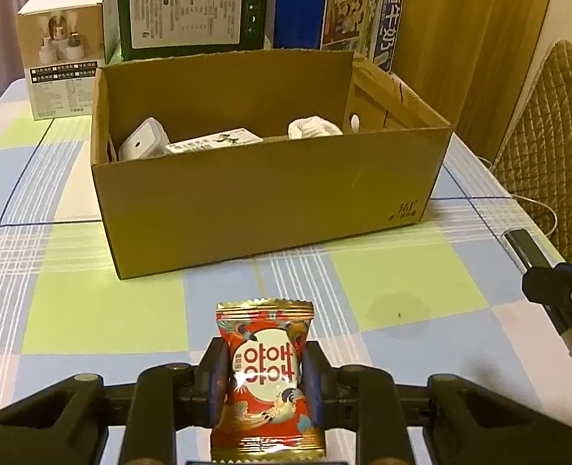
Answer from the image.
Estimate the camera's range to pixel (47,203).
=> 43.7 centimeters
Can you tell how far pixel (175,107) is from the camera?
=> 49.1 centimeters
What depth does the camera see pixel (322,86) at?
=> 54.9 centimeters
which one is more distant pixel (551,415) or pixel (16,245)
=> pixel (16,245)
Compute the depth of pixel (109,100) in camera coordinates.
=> 44.9 centimeters
